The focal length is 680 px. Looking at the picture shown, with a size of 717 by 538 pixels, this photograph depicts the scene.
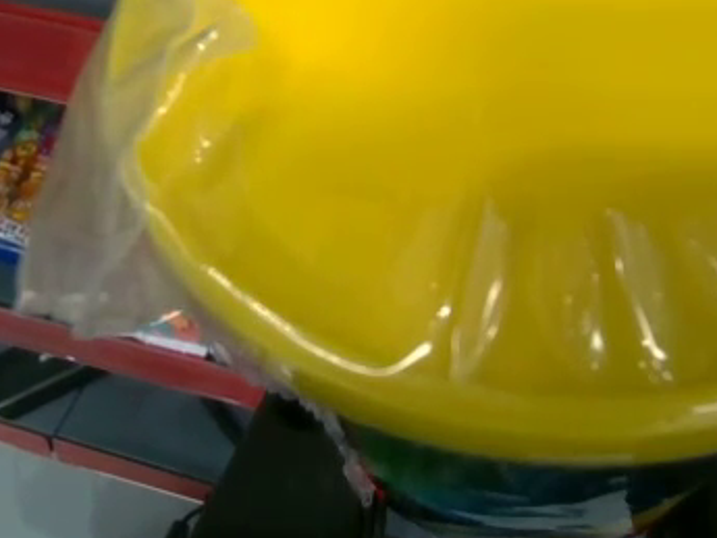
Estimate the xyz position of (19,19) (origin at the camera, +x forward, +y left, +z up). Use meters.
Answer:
(0.307, 0.141, 0.106)

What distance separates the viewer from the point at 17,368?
1104mm

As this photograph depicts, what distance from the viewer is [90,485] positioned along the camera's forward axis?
45.26 inches

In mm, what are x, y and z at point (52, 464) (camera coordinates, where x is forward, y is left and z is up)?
(1175, 480, -311)

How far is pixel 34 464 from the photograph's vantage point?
117.8cm

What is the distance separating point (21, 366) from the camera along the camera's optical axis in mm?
1106

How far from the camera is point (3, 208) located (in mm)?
741

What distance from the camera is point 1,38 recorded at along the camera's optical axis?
0.316 metres

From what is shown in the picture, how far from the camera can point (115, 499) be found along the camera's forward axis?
1.134m

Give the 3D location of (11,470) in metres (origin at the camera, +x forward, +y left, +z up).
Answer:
(1.180, 0.545, -0.320)

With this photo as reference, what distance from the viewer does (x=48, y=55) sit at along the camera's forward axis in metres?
0.311

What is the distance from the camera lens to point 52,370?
1095mm
